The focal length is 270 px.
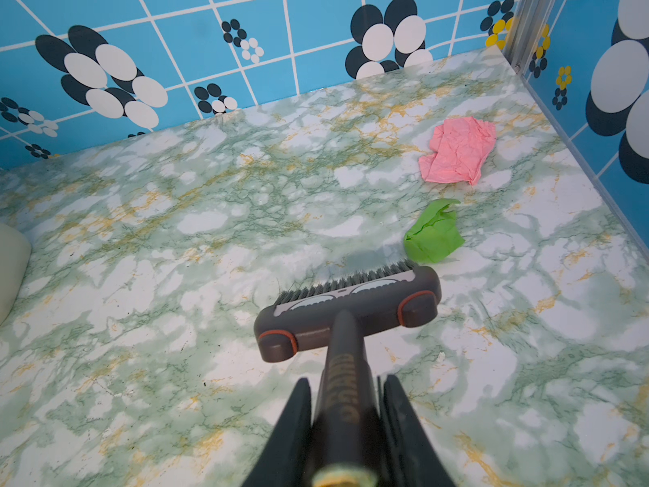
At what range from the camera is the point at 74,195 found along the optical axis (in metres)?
0.55

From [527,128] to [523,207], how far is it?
0.444 ft

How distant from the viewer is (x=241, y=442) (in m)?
0.09

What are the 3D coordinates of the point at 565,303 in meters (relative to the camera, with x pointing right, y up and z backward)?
(0.259, -0.060, -0.278)

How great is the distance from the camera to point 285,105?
529 mm

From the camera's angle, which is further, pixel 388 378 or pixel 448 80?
pixel 448 80

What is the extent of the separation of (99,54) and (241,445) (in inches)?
24.42

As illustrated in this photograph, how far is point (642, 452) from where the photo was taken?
21.8cm

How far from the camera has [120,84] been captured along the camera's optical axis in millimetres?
506

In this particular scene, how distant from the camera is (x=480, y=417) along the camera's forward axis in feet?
0.83

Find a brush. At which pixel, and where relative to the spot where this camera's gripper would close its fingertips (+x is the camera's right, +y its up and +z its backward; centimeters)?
(348, 312), offset (0.9, 1.2, -5.7)

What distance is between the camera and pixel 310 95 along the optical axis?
0.53 m

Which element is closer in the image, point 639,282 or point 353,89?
point 639,282

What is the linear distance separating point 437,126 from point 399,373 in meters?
0.33

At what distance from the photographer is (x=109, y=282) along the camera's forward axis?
0.43 meters

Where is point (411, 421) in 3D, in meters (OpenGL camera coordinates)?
(0.023, -0.044, -0.072)

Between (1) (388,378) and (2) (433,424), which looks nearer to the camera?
(1) (388,378)

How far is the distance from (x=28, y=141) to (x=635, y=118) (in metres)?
1.02
